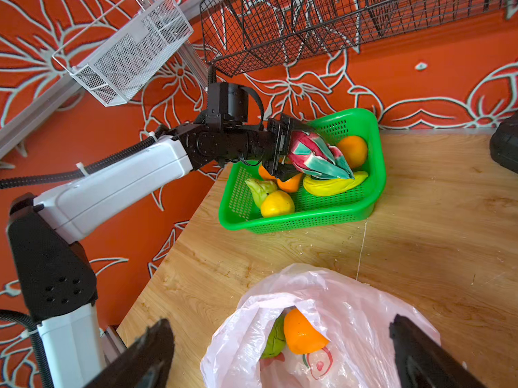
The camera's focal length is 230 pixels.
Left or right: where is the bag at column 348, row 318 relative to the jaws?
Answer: right
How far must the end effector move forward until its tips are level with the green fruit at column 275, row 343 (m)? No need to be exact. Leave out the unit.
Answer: 0.17
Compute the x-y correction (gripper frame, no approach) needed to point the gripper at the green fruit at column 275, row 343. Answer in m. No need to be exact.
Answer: left by 0.01; down by 0.28
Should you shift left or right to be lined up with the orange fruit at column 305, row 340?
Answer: right
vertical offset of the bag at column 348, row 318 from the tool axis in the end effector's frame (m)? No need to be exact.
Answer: down by 0.10
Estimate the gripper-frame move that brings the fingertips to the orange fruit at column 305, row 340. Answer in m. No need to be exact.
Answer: right by 0.04; down by 0.25; forward by 0.16
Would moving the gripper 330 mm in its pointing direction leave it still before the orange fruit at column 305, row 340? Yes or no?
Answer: No.
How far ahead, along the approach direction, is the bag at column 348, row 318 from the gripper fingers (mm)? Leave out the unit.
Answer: 79
